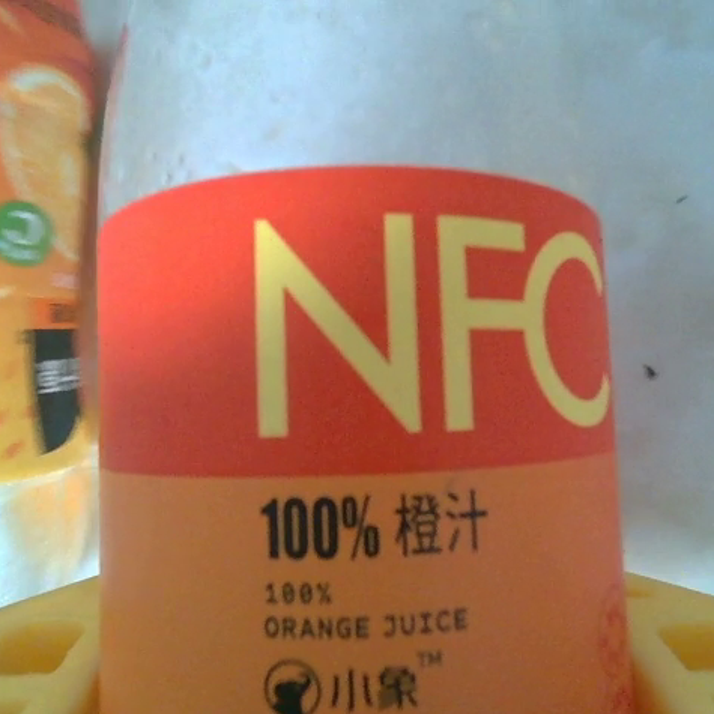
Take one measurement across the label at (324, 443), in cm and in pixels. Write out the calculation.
True size ≈ 5.1 cm
Edge pixels: (101, 445), (612, 442)
Size in the image = √((612 − 101)² + (445 − 442)²) = 511 px
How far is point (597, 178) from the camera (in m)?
0.11
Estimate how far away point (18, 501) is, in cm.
14.2
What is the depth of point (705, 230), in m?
0.10
